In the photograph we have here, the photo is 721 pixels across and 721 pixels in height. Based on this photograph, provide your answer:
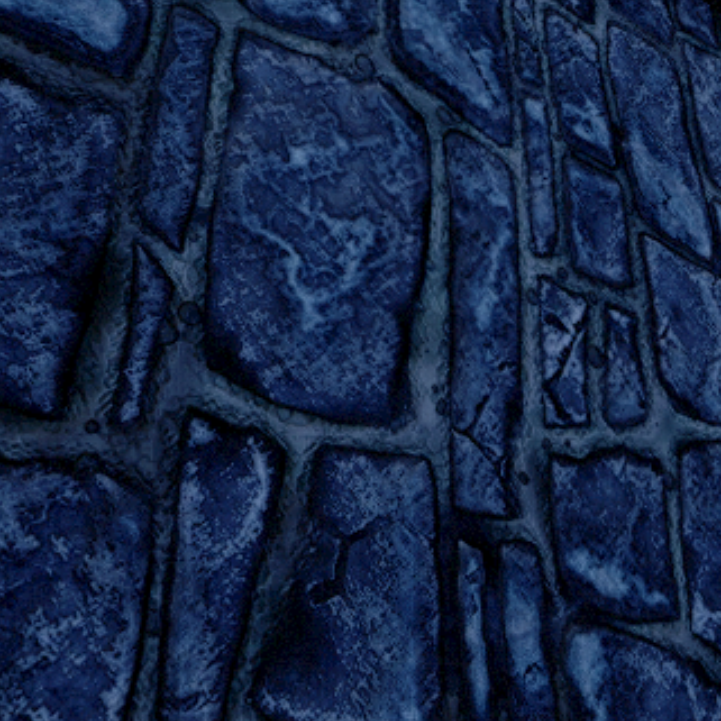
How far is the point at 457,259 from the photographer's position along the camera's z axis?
194 centimetres

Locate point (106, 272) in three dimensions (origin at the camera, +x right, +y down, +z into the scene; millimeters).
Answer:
(-489, -165, 1332)

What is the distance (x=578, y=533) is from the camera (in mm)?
1838

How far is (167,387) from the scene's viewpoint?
132cm

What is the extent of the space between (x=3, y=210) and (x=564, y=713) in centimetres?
156

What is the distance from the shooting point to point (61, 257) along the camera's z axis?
129 cm

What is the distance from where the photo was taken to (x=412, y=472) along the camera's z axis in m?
1.60

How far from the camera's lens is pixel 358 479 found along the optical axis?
1.50 metres

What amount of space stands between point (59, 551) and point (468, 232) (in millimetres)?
1354

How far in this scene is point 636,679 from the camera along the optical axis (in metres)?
1.77

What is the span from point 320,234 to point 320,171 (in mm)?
177

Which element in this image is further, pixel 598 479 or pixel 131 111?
pixel 598 479

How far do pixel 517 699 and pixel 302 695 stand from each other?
0.53 meters

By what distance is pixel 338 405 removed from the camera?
1.54m

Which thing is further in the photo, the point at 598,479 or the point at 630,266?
the point at 630,266

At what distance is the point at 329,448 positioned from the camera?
1.49 metres

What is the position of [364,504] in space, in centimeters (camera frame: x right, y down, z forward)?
(0, 30, 149)

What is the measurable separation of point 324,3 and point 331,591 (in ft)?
5.04

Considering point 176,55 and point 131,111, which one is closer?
point 131,111

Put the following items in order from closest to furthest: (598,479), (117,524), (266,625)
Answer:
(117,524) < (266,625) < (598,479)

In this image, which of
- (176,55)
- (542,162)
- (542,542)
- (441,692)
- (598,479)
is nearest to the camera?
(441,692)

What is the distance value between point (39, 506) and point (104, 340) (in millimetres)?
332

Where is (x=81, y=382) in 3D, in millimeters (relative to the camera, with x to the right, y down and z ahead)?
(-500, 41, 1224)
